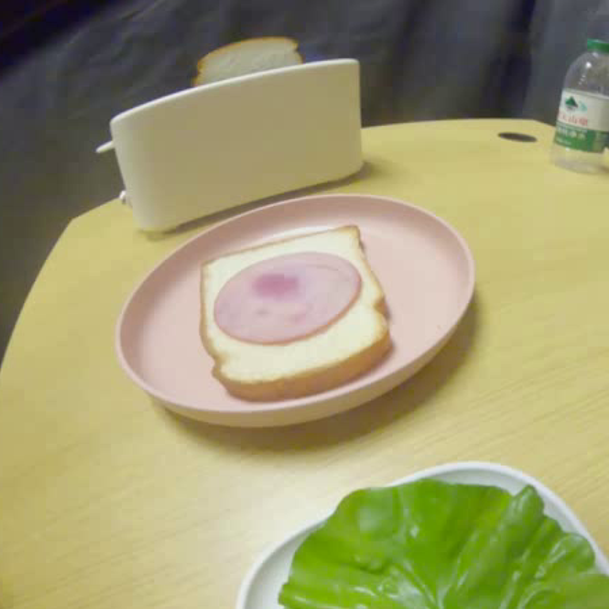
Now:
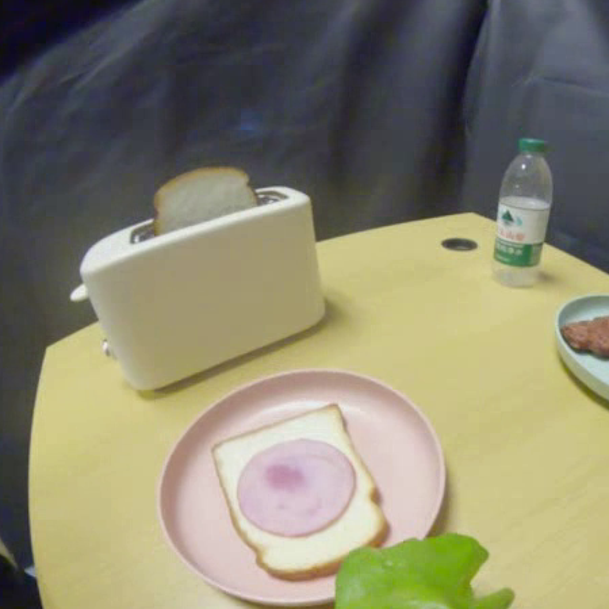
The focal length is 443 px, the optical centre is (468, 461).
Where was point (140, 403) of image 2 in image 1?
[145, 245]
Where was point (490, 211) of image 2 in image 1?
[552, 113]
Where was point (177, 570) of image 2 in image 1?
[129, 398]
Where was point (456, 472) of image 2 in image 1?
[489, 301]
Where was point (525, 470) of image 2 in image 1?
[575, 318]
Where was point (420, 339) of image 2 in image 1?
[466, 197]
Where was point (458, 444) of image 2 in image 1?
[496, 284]
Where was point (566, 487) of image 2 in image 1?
out of view
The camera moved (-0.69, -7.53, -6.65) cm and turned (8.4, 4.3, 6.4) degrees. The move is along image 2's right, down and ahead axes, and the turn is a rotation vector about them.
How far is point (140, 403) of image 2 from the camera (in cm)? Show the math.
In image 1: (145, 245)
Lens distortion: too large to triangulate
Estimated depth ≈ 33.2 cm
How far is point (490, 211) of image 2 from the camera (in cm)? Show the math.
In image 1: (552, 113)
Lens distortion: too large to triangulate
Estimated depth ≈ 72.3 cm
